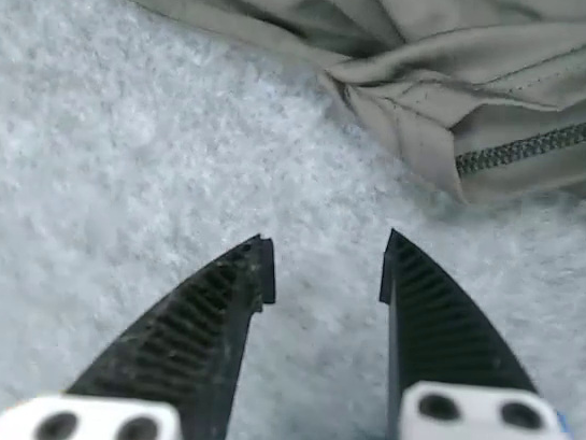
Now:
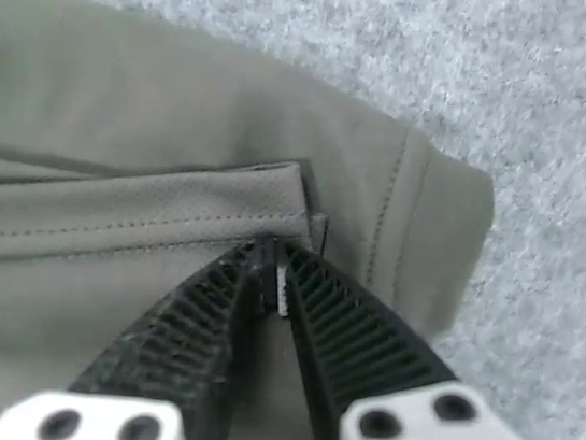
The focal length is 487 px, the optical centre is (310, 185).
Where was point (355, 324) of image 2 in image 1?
on the gripper
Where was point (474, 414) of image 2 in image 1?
on the gripper
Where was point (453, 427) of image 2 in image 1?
on the gripper
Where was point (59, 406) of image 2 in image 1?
on the gripper
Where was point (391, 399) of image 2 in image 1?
on the gripper
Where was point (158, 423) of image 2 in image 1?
on the gripper
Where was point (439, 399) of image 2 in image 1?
on the gripper
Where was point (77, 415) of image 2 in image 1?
on the gripper
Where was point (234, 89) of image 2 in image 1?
out of view
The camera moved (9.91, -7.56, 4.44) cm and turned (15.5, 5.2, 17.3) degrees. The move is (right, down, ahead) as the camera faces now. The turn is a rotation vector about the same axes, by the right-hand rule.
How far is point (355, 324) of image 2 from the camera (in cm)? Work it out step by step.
Match in image 1: it moves with the camera, so can't triangulate
Depth by eye ≈ 9.9 cm
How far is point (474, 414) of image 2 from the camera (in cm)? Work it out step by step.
Match in image 1: it moves with the camera, so can't triangulate
Depth by eye ≈ 7.6 cm
